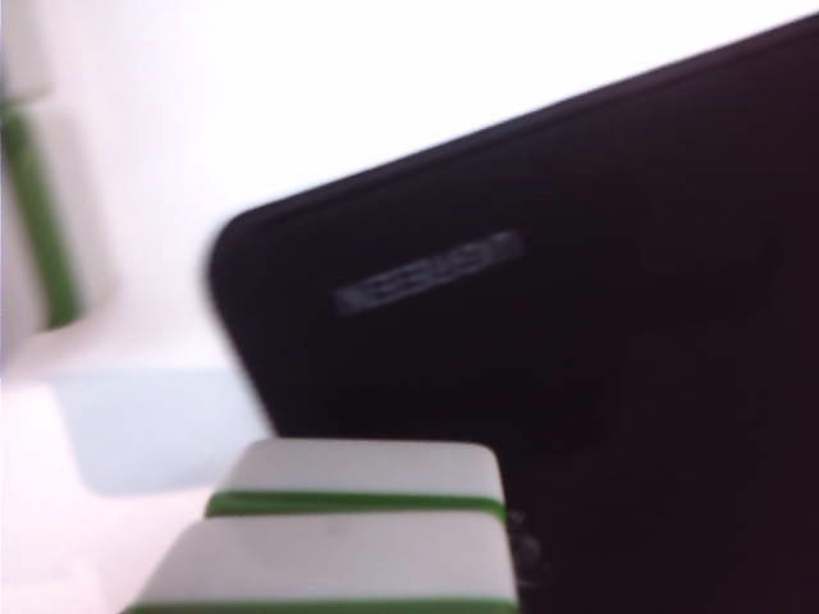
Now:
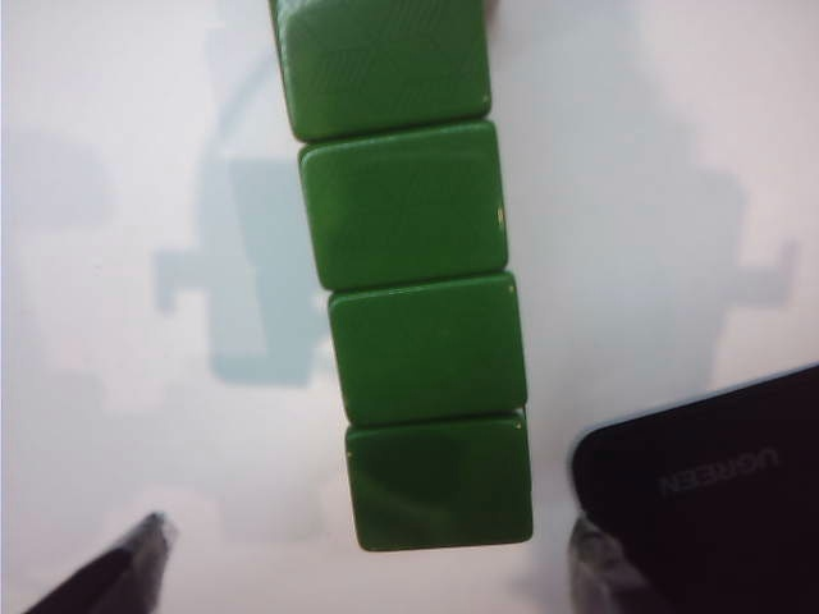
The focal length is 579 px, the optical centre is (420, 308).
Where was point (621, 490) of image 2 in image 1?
[282, 315]
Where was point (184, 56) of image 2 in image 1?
out of view
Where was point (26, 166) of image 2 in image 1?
out of view
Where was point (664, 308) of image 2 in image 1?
out of view
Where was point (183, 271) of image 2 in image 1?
out of view
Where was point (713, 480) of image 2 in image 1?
[419, 289]
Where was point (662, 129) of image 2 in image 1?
out of view
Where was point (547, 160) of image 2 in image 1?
out of view
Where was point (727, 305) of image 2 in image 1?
out of view
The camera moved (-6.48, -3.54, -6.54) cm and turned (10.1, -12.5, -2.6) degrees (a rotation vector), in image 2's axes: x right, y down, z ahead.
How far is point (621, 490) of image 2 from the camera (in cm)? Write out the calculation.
Same point in image 1: (282, 315)
Lens distortion: small
With the camera's turn undone = (282, 315) rotated by (-10.1, 12.5, 2.6) degrees = (407, 414)
Parallax in x = 407 - 621 = -214 px
Pixels from centre = 407 - 420 = -13 px
Depth = (focal length × move right - pixels from centre × move ahead) / parallax = (579 × (-6.48) - (-13) × (-6.54)) / (-214) = (-3751.92 - 85.02) / (-214) = -3836.94 / (-214) = 17.9 cm
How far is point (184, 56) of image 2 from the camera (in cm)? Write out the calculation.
Same point in image 1: out of view, so can't triangulate
Depth by eye ≈ 16.6 cm
